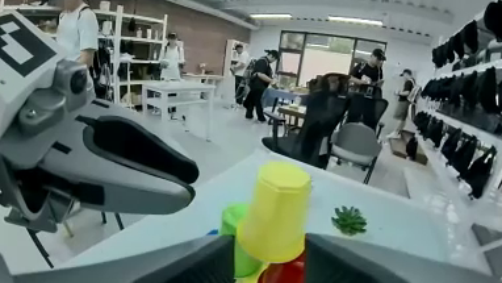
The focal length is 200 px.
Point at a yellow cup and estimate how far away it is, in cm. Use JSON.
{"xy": [271, 231], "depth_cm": 16.3}
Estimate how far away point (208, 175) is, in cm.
197.8
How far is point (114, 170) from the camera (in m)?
0.094
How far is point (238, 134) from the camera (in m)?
3.231
